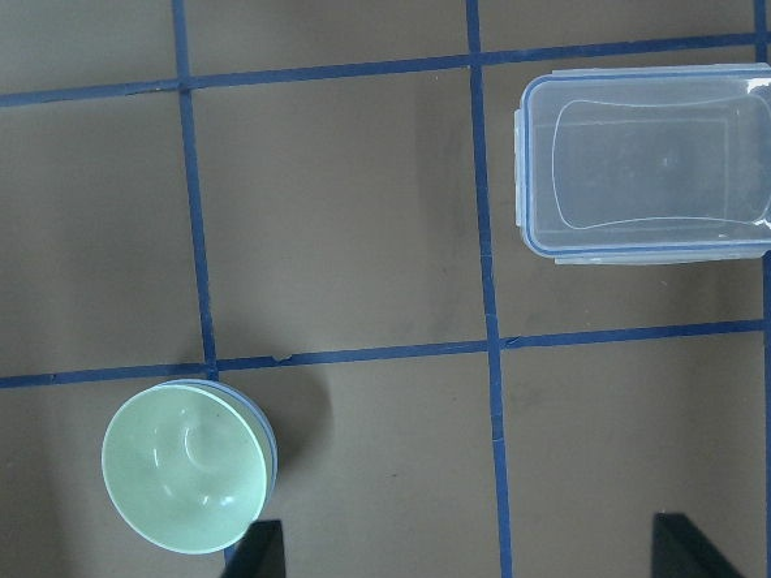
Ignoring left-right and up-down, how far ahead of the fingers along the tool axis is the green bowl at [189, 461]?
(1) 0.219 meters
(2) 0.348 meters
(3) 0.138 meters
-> (2) 0.348 meters
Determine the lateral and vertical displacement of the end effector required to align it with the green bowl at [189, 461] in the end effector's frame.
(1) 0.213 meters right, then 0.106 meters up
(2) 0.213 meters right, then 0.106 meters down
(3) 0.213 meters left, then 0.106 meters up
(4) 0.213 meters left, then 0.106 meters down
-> (4) 0.213 meters left, then 0.106 meters down
